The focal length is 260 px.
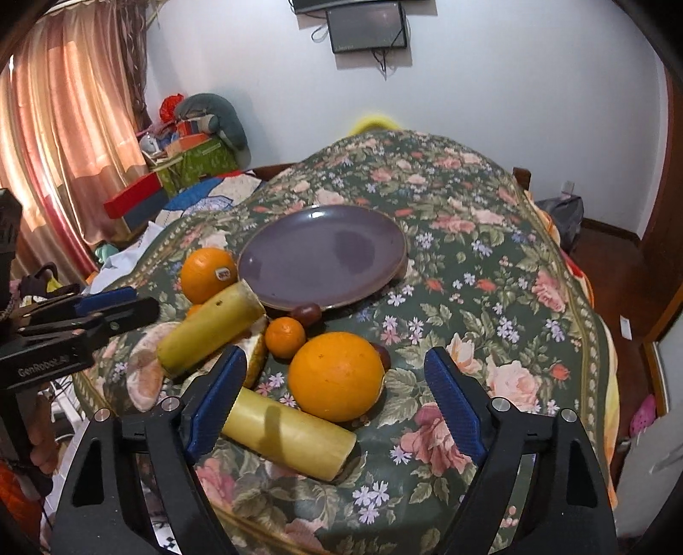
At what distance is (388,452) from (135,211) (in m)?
1.248

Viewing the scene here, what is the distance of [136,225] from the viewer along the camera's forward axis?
35.57 inches

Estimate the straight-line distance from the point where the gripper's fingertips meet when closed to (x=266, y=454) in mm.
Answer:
80

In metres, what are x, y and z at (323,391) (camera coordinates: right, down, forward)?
(-0.006, 0.065, 0.149)

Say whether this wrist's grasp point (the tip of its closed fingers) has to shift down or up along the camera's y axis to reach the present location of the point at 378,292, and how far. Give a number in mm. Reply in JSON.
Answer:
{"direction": "up", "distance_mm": 27}

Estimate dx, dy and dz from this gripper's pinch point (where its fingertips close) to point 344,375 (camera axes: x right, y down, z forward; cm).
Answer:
(0.5, 1.9, 2.1)

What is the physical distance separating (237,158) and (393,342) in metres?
1.939

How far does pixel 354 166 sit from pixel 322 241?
0.292 metres

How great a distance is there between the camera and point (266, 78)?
4.066 feet

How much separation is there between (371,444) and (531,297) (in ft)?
0.753

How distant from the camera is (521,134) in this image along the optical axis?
3.372ft

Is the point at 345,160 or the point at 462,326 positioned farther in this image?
the point at 345,160

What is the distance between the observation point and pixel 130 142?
121.3 centimetres

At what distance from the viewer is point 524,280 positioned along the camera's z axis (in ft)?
0.823

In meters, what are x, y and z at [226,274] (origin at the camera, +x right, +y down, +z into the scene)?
(-0.112, -0.009, 0.260)

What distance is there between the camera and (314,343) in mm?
172

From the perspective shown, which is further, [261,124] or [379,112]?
[261,124]

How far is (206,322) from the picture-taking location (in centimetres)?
19.2

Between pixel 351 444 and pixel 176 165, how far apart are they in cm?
175.8

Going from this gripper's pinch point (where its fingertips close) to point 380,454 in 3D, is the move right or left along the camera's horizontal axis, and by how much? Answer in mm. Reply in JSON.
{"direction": "right", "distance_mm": 29}

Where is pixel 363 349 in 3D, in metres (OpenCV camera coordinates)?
(0.019, 0.042, 0.164)

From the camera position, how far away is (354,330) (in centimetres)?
22.4

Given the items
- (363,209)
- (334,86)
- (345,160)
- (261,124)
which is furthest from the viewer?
(261,124)

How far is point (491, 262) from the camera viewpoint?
275 millimetres

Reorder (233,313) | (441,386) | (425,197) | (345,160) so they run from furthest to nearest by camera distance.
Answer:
1. (345,160)
2. (425,197)
3. (233,313)
4. (441,386)

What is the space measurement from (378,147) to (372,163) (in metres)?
0.086

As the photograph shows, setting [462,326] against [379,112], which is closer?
[462,326]
